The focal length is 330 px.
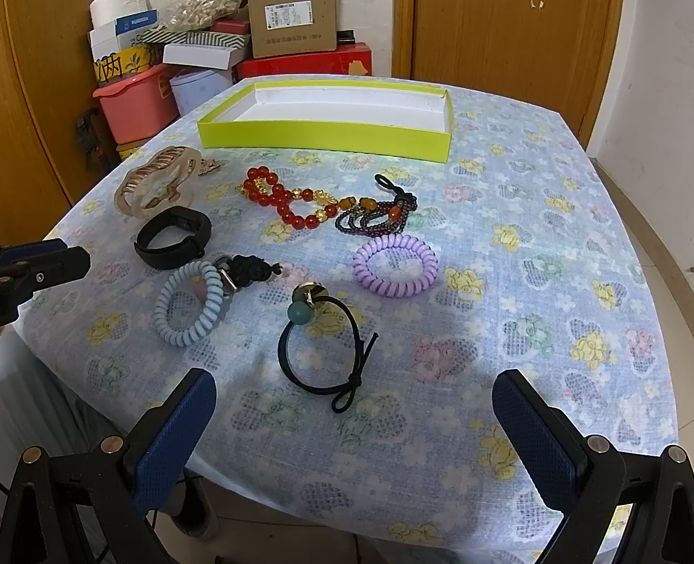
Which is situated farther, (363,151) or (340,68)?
(340,68)

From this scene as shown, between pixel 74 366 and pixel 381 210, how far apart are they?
24.8cm

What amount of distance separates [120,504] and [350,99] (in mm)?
464

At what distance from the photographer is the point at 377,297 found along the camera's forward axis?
7.81 inches

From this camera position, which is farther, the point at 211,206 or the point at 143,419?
the point at 211,206

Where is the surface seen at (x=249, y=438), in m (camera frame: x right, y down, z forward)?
(-0.047, 0.075, 0.143)

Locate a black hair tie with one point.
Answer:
(325,343)

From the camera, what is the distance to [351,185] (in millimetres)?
274

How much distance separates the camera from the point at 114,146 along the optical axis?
796 mm

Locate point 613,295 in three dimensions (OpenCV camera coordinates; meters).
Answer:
(0.199, 0.010, 0.191)

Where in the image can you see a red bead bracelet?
(293, 203)

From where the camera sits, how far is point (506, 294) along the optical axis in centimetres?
19.7

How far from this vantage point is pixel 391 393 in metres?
0.159

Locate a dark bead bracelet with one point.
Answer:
(380, 217)

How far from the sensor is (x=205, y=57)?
682 millimetres

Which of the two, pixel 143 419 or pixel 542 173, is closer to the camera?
pixel 143 419

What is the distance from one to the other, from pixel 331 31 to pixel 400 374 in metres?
0.952

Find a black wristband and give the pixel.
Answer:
(173,237)

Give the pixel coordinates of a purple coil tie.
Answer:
(395,264)

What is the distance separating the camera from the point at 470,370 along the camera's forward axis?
0.164 metres

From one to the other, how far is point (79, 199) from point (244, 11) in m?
0.717

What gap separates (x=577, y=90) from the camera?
92.6 centimetres

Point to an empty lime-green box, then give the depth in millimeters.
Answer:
(321,133), 301 millimeters
